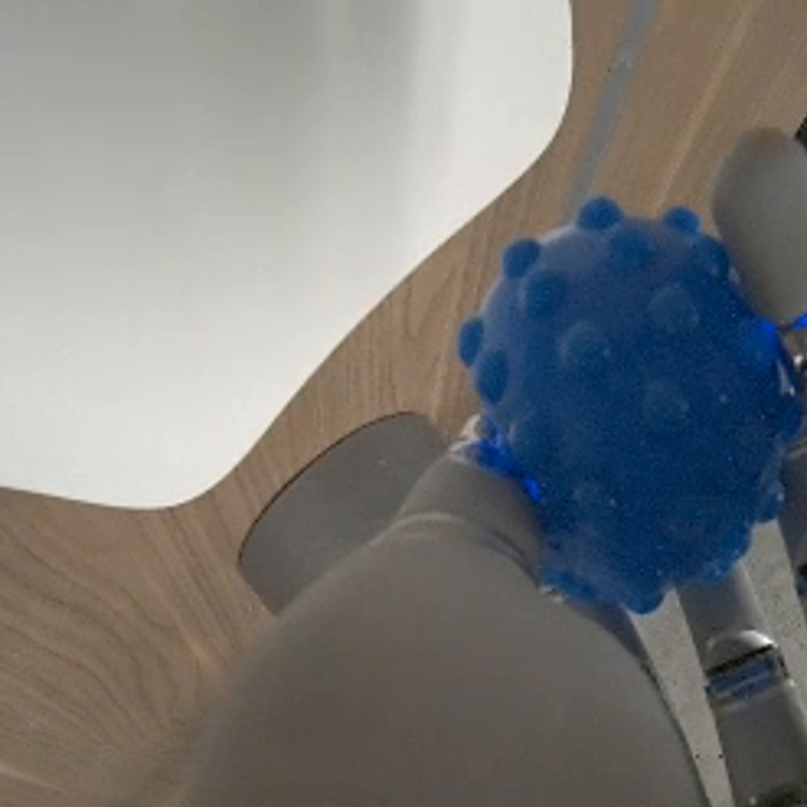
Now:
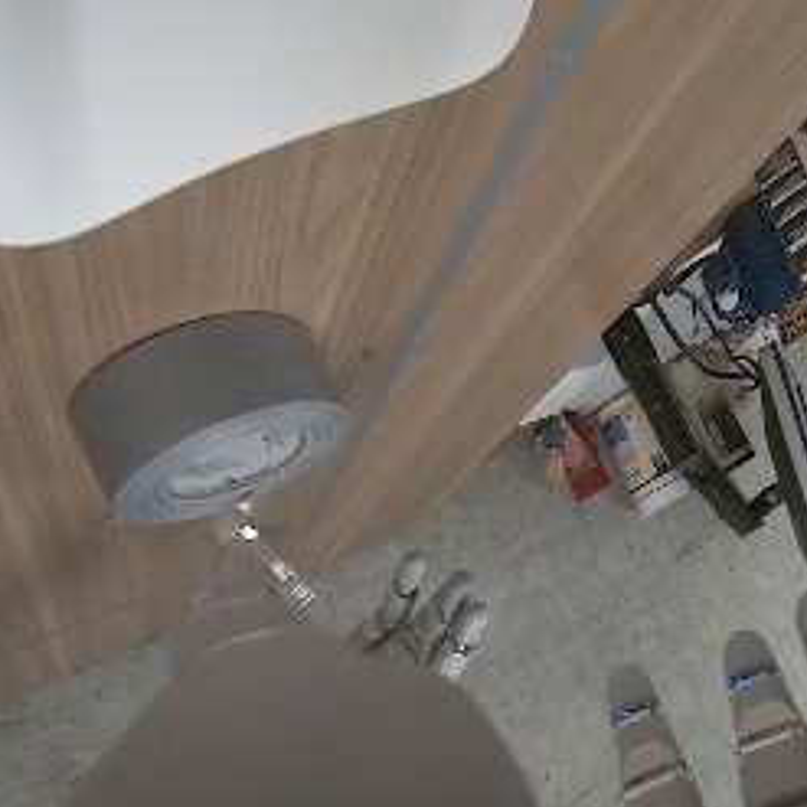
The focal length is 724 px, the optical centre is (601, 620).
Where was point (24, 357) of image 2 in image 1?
[196, 537]
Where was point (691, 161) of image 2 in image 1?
[758, 105]
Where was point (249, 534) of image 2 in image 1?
hidden
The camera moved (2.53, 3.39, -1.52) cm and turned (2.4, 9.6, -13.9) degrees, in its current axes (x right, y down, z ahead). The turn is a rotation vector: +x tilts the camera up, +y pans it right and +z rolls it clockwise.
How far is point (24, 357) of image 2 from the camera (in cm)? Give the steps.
Match in image 1: (196, 537)
Lens distortion: small, but non-square pixels can throw off triangulation
Estimated depth: about 32.6 cm
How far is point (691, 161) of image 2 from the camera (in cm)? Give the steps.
Match in image 1: (758, 105)
Lens distortion: small, but non-square pixels can throw off triangulation
Estimated depth: about 48.9 cm
